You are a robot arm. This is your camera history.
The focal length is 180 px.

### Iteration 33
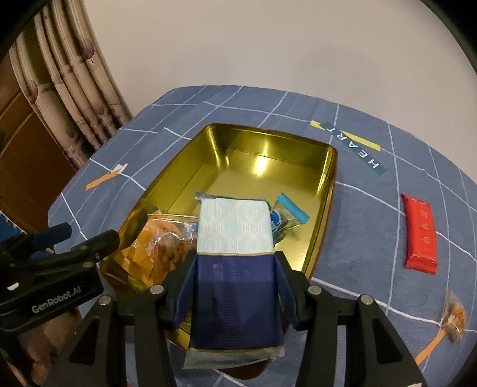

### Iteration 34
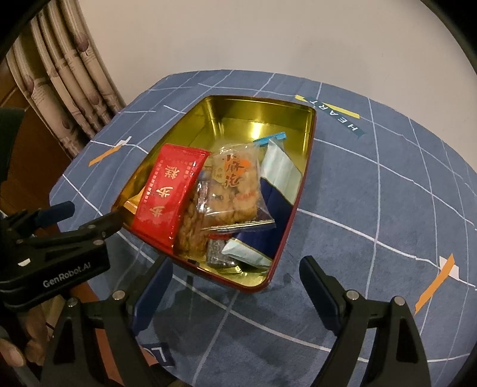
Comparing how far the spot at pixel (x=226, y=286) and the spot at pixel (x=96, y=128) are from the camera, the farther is the spot at pixel (x=96, y=128).
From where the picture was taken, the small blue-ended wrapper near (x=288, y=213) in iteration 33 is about 169 millimeters away.
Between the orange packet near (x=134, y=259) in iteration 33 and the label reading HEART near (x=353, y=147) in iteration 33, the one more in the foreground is the orange packet.
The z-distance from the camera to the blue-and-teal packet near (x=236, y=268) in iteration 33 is 104 millimeters.
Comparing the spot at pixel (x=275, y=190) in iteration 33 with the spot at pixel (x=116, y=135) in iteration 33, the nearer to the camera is the spot at pixel (x=275, y=190) in iteration 33.
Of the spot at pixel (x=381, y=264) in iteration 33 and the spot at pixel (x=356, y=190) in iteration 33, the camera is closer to the spot at pixel (x=381, y=264) in iteration 33.
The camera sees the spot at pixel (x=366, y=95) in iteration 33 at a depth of 264 millimeters.
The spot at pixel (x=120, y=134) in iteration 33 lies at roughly 398 millimeters from the camera.
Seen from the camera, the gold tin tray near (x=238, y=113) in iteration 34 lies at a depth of 268 millimeters.
